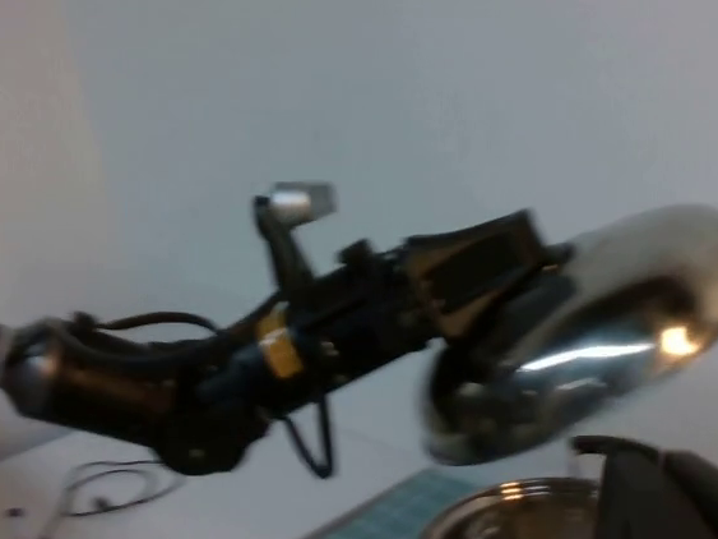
[request] Please tell me the depth of the lid at (607, 323) as seen from the camera. Round it.
[reply] Roughly 34 centimeters from the viewpoint.
[request] Checking: how far is point (80, 325) from my camera right now? Round it.
[reply] It's roughly 45 centimeters from the lens.
[request] what depth is point (427, 313) at
Round it.
[reply] 37 centimeters from the camera.
